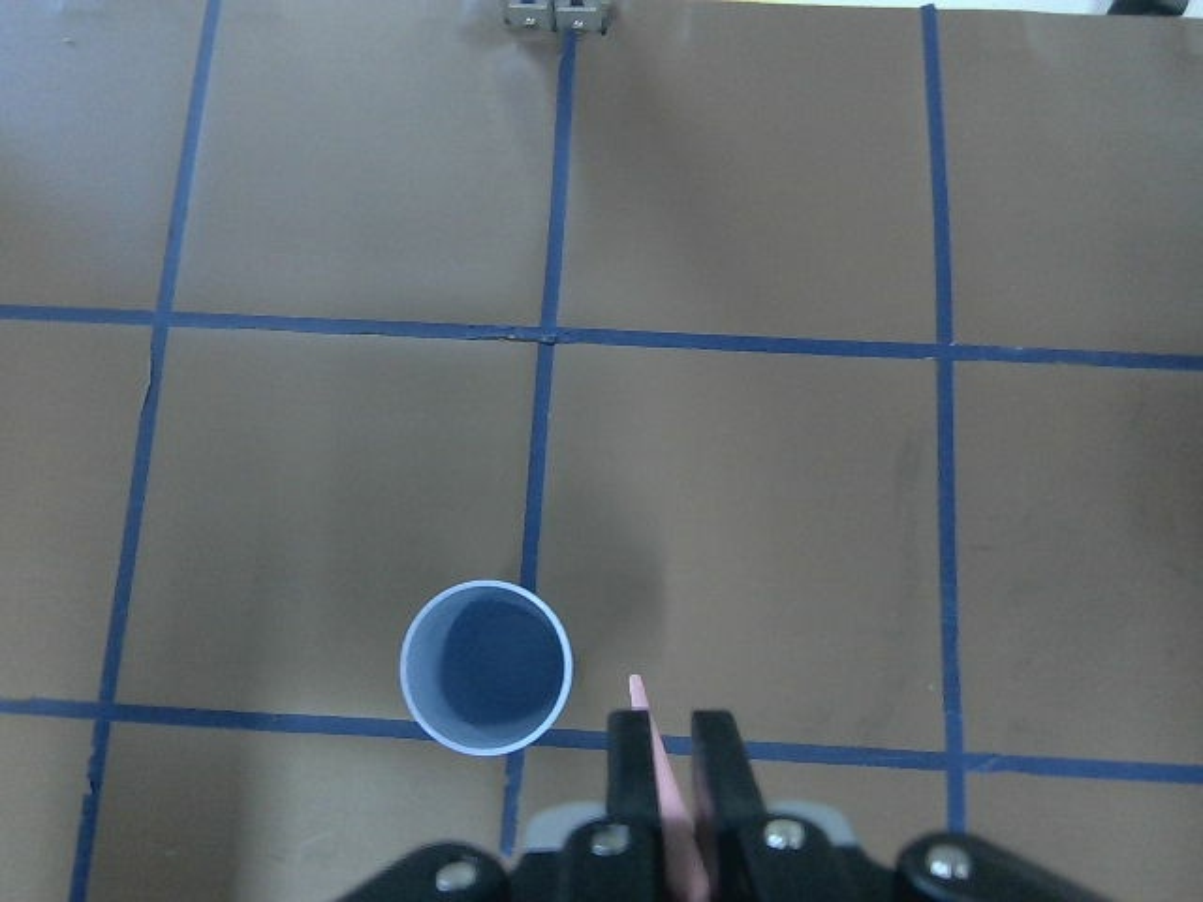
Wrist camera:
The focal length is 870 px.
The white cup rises 9.6cm from the table.
